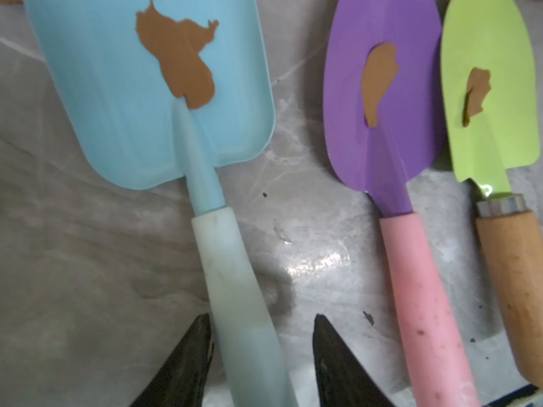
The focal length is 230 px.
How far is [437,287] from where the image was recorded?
105 millimetres

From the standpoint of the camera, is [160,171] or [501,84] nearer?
[160,171]

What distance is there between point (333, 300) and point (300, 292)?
0.018 metres

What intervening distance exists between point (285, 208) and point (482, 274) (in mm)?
127

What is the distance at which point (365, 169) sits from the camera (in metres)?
0.112

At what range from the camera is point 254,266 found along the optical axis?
0.350ft

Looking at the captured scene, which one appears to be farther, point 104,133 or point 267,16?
point 267,16

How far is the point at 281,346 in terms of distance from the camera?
11.3cm

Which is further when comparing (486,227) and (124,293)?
(486,227)

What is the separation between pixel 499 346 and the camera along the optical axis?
0.486 feet

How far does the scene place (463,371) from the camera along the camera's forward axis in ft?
0.330

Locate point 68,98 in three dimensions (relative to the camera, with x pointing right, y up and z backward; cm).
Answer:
(-6.6, 3.2, -7.0)

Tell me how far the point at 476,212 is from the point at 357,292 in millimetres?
83

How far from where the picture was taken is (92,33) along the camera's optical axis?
7.4 centimetres

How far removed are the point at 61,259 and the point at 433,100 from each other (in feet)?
0.592

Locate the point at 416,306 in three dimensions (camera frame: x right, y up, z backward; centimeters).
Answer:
(6.4, -4.2, -10.4)

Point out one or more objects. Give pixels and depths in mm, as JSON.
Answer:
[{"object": "green trowel", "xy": [490, 87], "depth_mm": 128}, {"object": "grey table", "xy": [23, 246], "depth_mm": 84}, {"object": "purple trowel", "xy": [383, 105], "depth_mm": 114}, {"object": "blue trowel", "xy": [161, 105], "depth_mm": 89}, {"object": "pale handle", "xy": [235, 282], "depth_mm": 84}]

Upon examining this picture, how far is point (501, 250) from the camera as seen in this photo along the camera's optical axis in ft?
0.399
